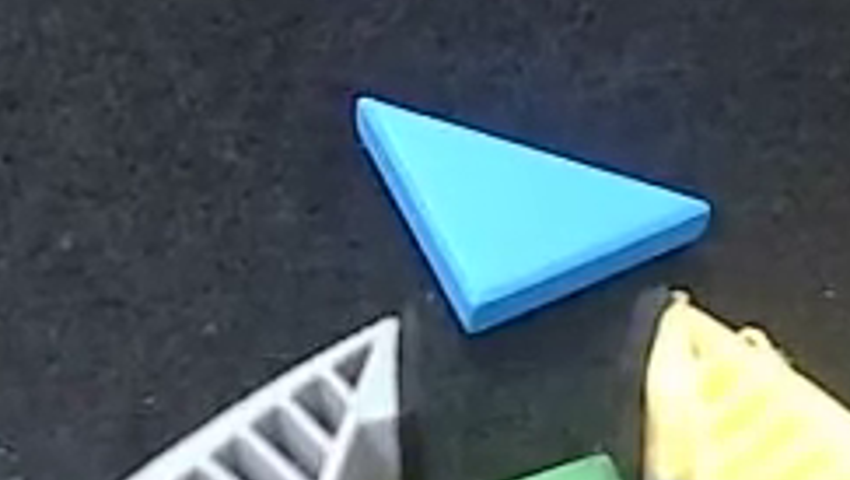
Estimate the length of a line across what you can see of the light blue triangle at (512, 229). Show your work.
True span ≈ 2.1 cm
Endpoints: (482, 330), (537, 149)
Apparent span = √((537 − 482)² + (330 − 149)²) = 189 px
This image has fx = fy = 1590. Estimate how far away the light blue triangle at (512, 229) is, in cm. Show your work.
Depth = focal length × true span ÷ apparent span = 1590 × 2.1 ÷ 189 = 17.7 cm
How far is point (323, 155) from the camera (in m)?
0.18
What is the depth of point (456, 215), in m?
0.17
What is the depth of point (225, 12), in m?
0.19
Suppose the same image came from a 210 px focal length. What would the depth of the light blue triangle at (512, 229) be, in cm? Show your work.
Depth = focal length × true span ÷ apparent span = 210 × 2.1 ÷ 189 = 2.3 cm
